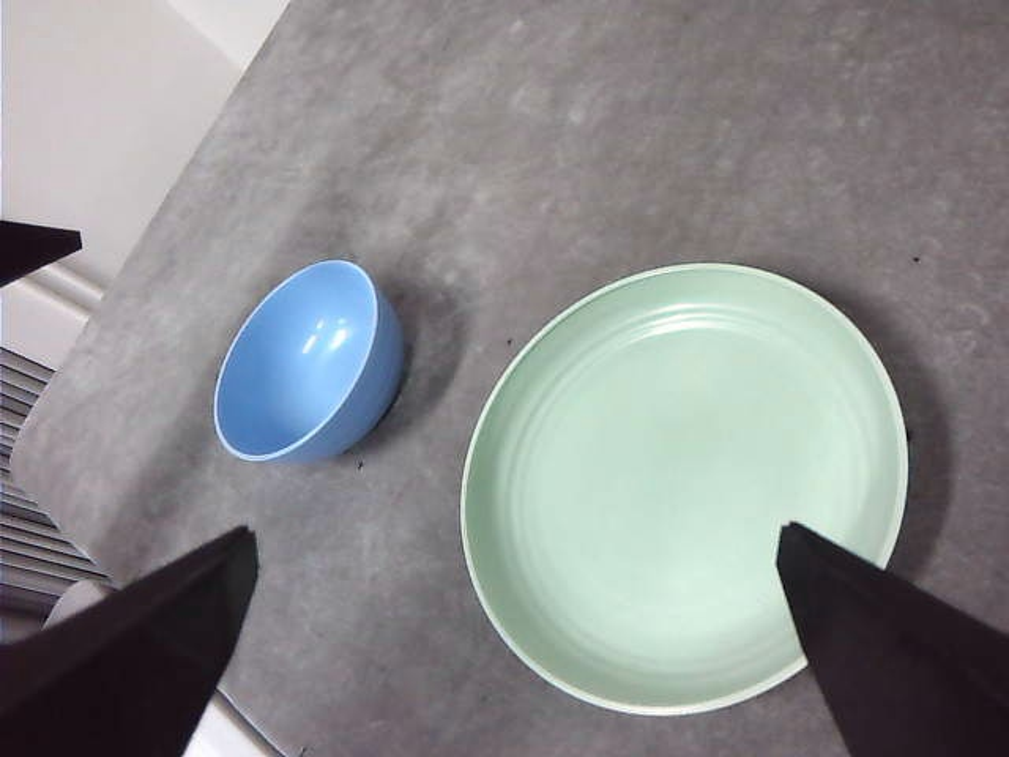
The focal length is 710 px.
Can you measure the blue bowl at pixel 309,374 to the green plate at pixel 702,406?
approximately 282 millimeters
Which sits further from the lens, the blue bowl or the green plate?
the blue bowl
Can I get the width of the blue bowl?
approximately 131 millimeters
